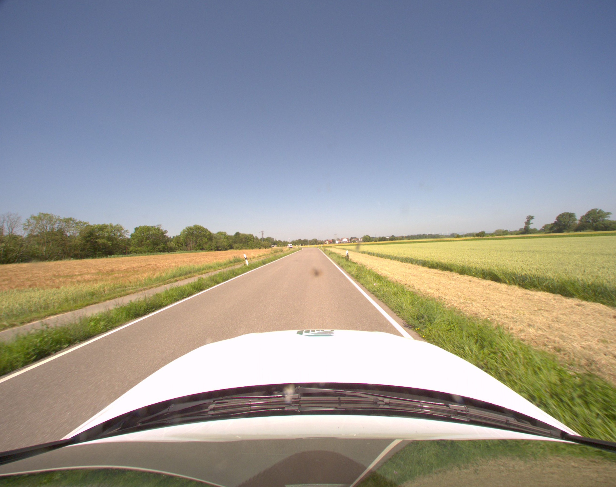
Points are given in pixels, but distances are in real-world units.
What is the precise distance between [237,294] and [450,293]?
279 inches

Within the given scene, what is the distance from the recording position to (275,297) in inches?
263

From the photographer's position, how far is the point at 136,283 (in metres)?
12.4

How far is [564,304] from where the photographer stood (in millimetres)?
6602

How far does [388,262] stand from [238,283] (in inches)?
638

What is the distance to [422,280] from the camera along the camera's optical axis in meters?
10.5

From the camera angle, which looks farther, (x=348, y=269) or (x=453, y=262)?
(x=453, y=262)

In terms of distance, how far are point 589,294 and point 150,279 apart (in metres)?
18.7

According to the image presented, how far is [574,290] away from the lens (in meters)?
7.13

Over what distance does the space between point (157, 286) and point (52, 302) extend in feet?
12.7

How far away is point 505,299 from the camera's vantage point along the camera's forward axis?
703 centimetres

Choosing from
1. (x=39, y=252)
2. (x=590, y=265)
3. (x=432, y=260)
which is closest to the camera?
(x=590, y=265)

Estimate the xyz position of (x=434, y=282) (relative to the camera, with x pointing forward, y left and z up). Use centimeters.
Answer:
(1026, -544, -176)

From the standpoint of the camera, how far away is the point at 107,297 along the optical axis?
9419 mm

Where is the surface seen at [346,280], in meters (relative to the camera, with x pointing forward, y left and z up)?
(9.50, -1.43, -1.55)

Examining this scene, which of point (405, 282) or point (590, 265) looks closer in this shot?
point (405, 282)

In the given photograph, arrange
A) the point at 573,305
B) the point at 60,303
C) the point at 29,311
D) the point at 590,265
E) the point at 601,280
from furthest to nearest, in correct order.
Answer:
the point at 590,265, the point at 60,303, the point at 29,311, the point at 601,280, the point at 573,305

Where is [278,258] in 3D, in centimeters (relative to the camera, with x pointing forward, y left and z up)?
(2801, 405, -191)

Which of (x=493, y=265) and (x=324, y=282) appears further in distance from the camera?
(x=493, y=265)

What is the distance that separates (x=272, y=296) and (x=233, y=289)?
235cm

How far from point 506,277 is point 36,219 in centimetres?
10951

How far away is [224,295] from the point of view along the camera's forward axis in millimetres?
7377

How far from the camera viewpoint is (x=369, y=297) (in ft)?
21.0
